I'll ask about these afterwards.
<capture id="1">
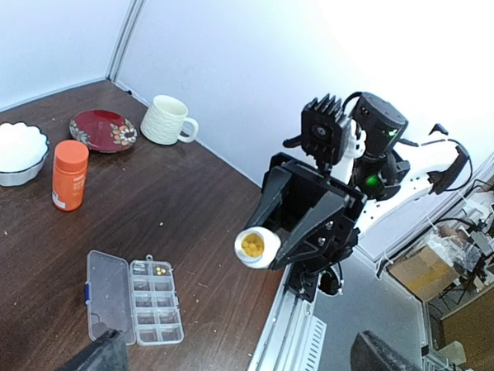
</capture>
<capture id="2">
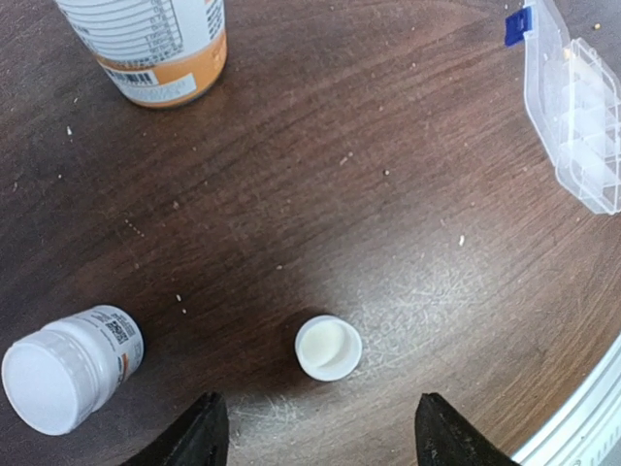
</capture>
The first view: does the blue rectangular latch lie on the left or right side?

Left

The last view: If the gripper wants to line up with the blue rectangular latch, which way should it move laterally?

Right

